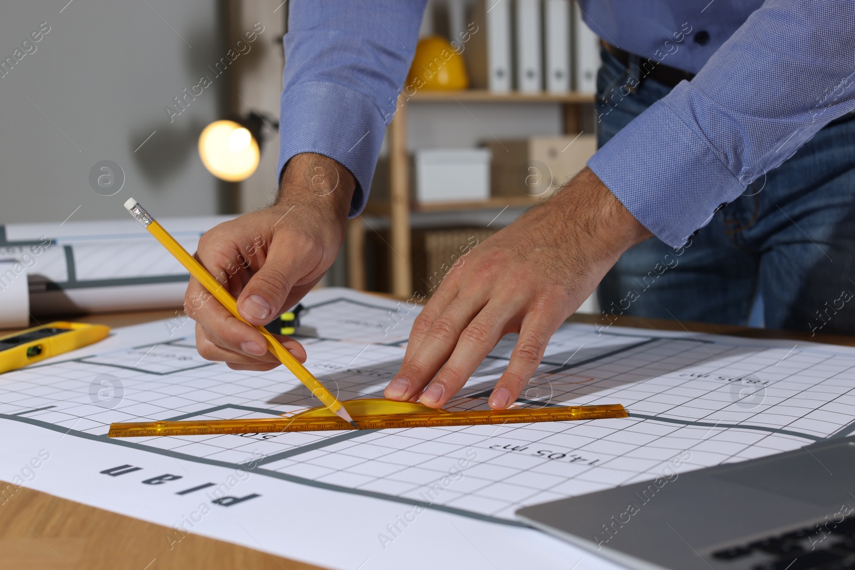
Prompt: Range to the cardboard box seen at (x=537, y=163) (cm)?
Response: 306.8

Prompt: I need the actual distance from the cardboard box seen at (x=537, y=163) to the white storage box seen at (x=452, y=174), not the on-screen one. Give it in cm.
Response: 25.7

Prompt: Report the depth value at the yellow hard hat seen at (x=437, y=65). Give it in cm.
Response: 295.2

